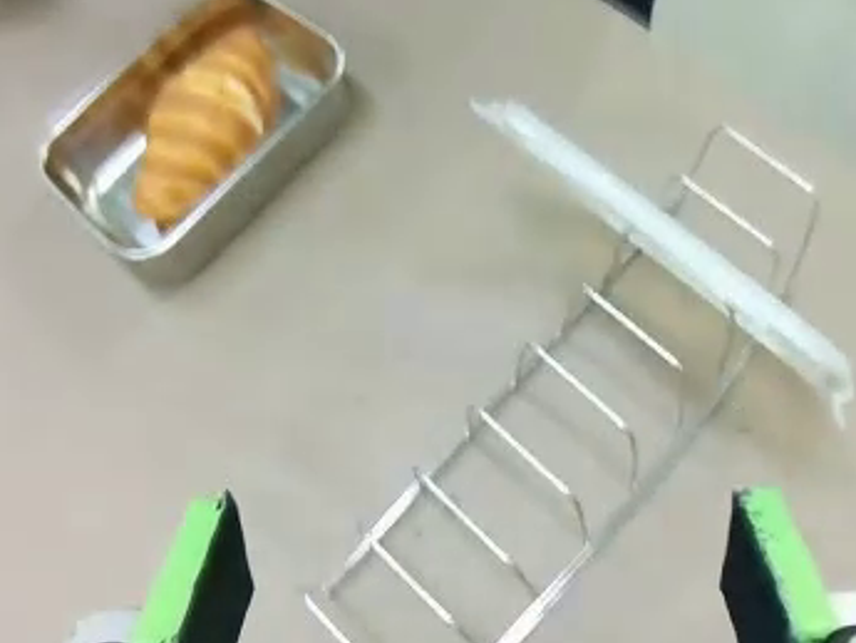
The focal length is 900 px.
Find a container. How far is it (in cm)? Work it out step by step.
Position in the image: (95, 145)
Endpoints: (92, 232), (304, 20)
Size in the image = sqrt((304 - 92)**2 + (232 - 20)**2) = 300 px
True size ~ 19.6 cm
Distance = focal length * true size / size in the image = 900 * 19.6 / 300 = 58.8 cm
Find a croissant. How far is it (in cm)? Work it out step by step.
Position in the image: (212, 112)
Endpoints: (134, 188), (269, 53)
Size in the image = sqrt((269 - 134)**2 + (188 - 53)**2) = 191 px
True size ~ 12.6 cm
Distance = focal length * true size / size in the image = 900 * 12.6 / 191 = 59.4 cm
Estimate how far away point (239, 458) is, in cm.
48.9
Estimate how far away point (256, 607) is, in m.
0.450
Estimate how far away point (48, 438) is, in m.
0.508
